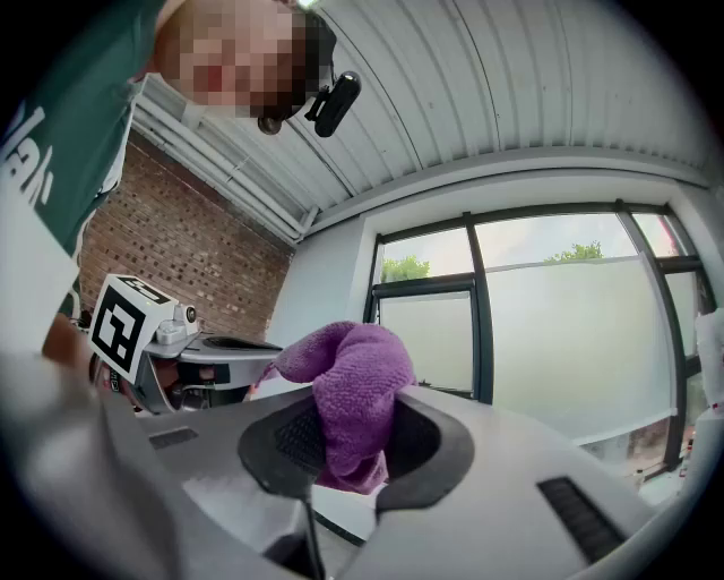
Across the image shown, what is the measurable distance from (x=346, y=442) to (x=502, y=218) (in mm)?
1781

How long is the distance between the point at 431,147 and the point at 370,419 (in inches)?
69.30

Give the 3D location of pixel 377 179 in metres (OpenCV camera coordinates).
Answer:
(0.153, -1.126, 1.491)

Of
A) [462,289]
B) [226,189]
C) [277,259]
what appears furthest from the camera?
[277,259]

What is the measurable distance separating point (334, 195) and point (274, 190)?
0.705 m

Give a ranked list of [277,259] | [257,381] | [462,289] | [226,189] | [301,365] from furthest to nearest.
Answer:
1. [277,259]
2. [226,189]
3. [462,289]
4. [257,381]
5. [301,365]

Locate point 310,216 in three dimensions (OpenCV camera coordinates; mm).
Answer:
(-595, -905, 1854)

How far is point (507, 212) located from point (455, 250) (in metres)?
0.603

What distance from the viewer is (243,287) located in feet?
5.214

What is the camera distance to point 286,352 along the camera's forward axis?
0.355 ft

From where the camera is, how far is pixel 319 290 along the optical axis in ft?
5.008

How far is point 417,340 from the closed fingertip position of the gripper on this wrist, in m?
1.337

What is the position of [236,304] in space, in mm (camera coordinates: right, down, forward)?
(-1270, 97, 1523)

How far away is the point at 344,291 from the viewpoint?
134.1cm

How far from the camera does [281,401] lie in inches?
2.80

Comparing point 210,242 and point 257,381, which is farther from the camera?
point 210,242

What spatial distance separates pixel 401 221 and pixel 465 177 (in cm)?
69.4

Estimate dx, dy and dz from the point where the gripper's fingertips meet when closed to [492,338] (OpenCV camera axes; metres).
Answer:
(0.793, 0.208, 0.760)

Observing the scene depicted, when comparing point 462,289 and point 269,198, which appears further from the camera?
point 269,198

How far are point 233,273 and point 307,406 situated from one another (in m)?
1.939

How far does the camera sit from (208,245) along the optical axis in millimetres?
1294

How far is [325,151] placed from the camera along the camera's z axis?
1277mm

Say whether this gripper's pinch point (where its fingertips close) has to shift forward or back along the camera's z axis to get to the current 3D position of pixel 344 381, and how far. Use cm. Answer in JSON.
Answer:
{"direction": "back", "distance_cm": 3.4}

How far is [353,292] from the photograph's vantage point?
1.337 m

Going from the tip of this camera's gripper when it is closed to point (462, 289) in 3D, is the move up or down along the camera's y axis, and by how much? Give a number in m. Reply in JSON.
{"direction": "up", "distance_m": 0.090}

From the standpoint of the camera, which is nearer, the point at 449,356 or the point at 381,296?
the point at 449,356

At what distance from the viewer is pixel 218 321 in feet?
4.461
